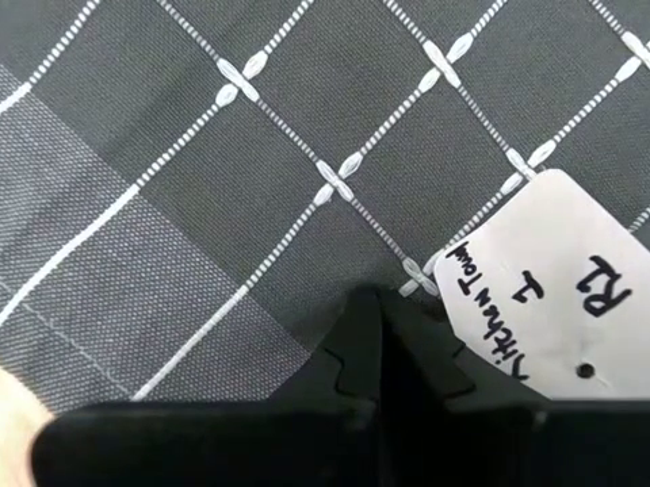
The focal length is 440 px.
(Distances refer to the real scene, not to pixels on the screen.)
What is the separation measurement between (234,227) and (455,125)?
0.059 m

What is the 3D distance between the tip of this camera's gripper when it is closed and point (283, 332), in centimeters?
2.4

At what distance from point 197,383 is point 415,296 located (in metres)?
0.059

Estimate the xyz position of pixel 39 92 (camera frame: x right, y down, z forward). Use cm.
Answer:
(-6.6, -3.5, 10.2)

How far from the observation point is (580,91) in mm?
102

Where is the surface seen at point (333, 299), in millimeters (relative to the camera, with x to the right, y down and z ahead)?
(2, 14, 110)

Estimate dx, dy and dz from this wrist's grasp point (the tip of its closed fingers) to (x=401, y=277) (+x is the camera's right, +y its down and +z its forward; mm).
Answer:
(6, -9, 1)

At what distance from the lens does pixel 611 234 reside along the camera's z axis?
95mm

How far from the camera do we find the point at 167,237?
0.107 meters

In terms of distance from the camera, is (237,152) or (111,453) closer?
(111,453)

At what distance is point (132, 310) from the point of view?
107mm

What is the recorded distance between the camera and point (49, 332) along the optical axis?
0.347 feet

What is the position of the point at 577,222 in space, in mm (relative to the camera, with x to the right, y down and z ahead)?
(58, -5, 98)

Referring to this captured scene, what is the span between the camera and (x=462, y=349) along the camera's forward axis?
0.238ft

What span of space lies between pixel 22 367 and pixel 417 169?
0.354 ft

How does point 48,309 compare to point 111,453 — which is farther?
point 48,309

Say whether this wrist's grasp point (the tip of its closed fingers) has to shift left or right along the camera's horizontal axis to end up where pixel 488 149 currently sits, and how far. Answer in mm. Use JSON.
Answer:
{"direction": "right", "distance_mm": 27}

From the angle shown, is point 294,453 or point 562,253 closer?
point 294,453

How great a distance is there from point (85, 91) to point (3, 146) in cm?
2.4

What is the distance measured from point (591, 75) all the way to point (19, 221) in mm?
140

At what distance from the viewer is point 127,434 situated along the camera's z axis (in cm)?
3.4

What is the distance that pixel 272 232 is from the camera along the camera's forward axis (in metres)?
0.108

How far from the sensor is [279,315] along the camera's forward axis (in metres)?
0.111
